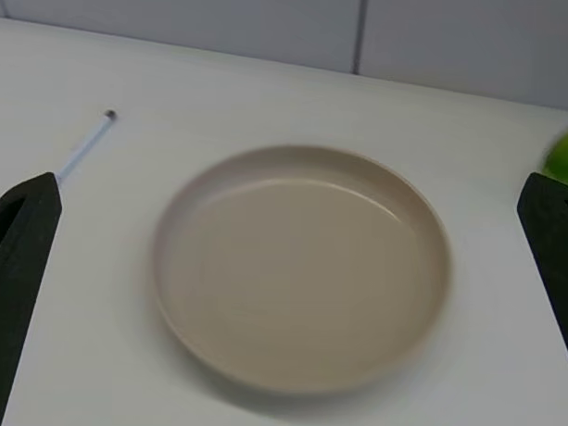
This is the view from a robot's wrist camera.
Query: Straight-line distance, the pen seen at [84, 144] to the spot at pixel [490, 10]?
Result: 14.5 inches
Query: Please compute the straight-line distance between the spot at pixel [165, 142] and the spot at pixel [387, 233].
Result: 8.4 inches
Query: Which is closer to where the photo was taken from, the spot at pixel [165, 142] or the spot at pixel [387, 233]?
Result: The spot at pixel [387, 233]
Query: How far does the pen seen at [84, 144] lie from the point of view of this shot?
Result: 20.6 inches
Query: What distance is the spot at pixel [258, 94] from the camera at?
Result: 22.8 inches
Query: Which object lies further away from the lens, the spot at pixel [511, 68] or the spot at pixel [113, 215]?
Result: The spot at pixel [511, 68]
